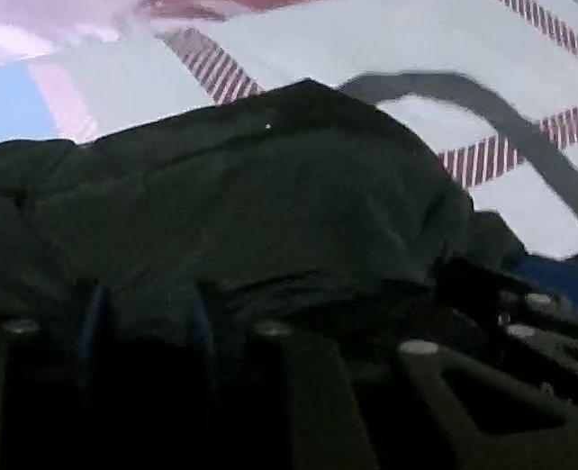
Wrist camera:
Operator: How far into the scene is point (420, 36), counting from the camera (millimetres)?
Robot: About 378 millimetres from the camera.
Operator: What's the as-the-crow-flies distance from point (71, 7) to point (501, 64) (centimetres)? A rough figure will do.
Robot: approx 34 centimetres
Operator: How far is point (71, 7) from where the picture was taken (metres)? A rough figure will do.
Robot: The camera is 0.51 metres from point (71, 7).
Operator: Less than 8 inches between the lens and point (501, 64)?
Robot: No.
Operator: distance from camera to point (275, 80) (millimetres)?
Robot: It's roughly 333 millimetres from the lens.
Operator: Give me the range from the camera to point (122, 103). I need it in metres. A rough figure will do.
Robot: That's 0.31 metres.
